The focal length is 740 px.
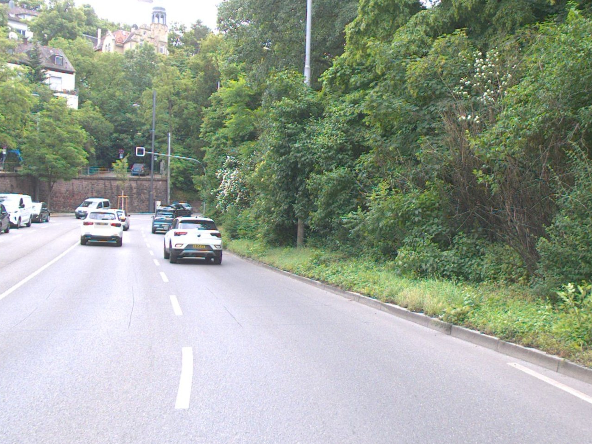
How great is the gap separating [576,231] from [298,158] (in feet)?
49.8

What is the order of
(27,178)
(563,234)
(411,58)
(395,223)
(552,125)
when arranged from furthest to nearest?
(27,178) → (411,58) → (395,223) → (552,125) → (563,234)

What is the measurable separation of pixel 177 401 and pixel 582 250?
6265 mm

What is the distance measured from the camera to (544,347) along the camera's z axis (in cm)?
821

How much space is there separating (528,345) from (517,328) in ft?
1.64

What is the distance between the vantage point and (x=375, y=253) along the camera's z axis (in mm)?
19628

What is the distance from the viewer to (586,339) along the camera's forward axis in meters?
7.87

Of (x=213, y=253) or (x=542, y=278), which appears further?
(x=213, y=253)

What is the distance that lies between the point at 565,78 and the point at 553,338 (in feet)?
15.5

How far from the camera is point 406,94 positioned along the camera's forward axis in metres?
19.1

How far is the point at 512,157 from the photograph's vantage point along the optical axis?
1253 cm

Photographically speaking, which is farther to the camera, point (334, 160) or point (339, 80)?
point (339, 80)

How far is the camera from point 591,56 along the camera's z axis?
11.2 m

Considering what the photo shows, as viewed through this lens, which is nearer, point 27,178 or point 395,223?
point 395,223

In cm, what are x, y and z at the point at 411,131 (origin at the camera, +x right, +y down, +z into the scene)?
(324, -243, 2071)

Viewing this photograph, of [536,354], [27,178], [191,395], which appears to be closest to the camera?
[191,395]

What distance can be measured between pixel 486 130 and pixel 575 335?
23.3 feet

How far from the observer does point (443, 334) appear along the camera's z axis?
1049cm

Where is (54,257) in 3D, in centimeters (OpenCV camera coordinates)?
(-866, 123, 2746)

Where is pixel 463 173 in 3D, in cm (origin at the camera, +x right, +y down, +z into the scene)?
(344, -94, 1506)

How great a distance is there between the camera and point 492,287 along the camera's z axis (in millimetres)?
13508

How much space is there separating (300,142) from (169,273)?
597cm

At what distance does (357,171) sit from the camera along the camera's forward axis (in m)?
24.0
